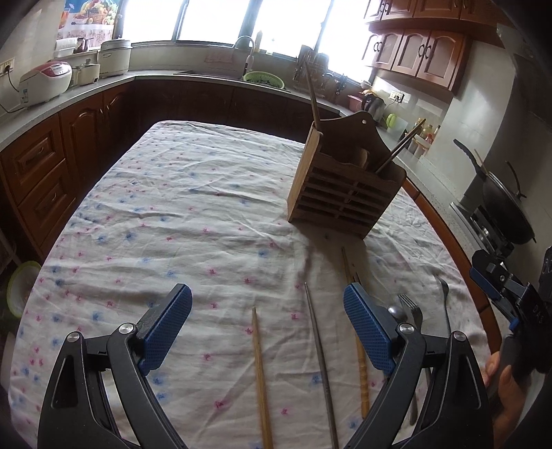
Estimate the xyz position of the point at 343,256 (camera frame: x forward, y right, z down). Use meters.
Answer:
(0.295, 0.113, 0.043)

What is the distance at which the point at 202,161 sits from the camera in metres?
0.380

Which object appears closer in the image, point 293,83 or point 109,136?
point 109,136

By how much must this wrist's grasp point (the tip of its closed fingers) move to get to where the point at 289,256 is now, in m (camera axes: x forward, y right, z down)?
(0.139, 0.031, 0.003)

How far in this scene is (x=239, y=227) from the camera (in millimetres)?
283

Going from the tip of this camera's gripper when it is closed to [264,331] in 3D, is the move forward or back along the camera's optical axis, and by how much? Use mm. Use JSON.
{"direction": "forward", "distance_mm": 60}

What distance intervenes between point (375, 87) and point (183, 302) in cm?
237.4

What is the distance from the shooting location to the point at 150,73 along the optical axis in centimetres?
108.1

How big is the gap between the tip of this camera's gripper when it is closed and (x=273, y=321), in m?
0.093

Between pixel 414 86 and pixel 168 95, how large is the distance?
173.7 cm

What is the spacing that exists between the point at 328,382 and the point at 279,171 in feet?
1.230

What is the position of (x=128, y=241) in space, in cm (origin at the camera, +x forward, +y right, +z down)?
(21.7, -16.4, 1.8)

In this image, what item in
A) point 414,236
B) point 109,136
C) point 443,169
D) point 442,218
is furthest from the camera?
point 109,136

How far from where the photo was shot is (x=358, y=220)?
1.038 feet

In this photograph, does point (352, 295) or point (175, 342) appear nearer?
point (352, 295)

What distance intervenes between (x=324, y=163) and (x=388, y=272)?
0.661 feet

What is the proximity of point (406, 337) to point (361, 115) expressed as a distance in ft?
0.992

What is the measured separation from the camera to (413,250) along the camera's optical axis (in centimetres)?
35.8

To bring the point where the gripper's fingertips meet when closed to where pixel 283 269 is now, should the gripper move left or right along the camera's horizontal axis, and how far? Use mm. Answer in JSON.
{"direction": "right", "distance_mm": 21}

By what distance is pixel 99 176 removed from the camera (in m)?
0.969

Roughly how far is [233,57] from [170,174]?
1.675 meters

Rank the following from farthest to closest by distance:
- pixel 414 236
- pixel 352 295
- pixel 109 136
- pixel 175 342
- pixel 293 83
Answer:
pixel 293 83, pixel 109 136, pixel 414 236, pixel 175 342, pixel 352 295

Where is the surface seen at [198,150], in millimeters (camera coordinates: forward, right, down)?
(413, -141, -160)

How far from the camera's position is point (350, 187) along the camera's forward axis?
0.274 meters

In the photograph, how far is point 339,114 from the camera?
4.062 ft

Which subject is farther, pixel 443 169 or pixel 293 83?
pixel 293 83

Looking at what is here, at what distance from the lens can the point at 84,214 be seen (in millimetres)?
221
